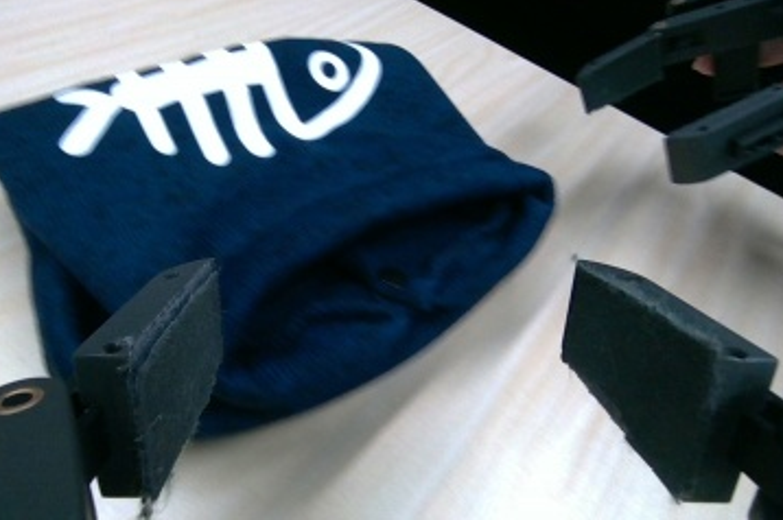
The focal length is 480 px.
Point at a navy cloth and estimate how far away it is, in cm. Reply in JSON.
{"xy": [283, 156], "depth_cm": 20.2}
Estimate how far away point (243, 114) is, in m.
0.204
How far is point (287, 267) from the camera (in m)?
0.140
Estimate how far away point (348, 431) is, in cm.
17.2
